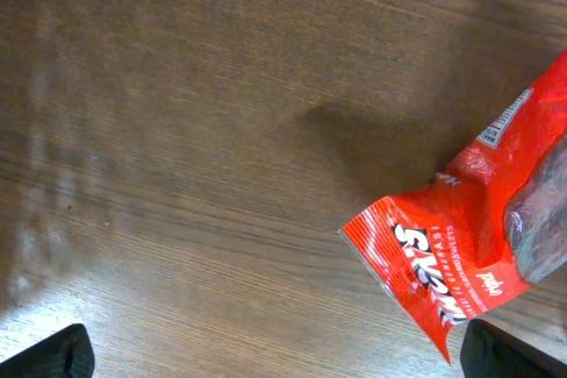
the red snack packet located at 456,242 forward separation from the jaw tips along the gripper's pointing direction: 9 centimeters
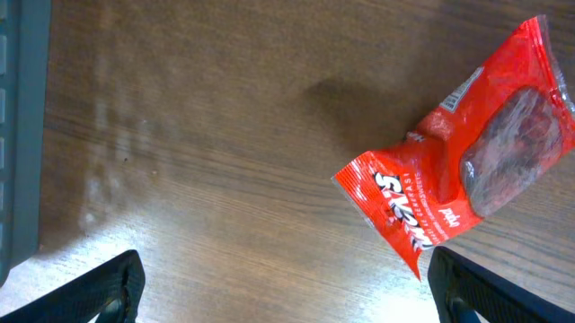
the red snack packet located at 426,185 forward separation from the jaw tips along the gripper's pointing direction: 9 centimeters
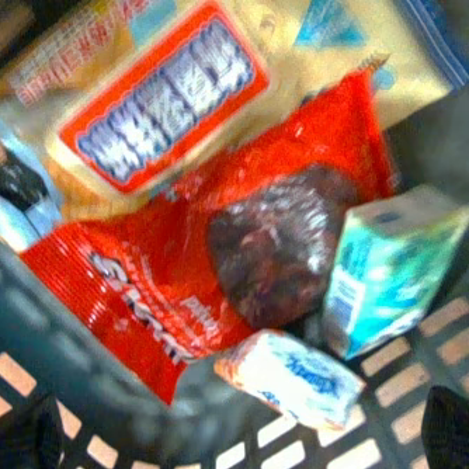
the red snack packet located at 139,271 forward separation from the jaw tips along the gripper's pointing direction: 10 centimeters
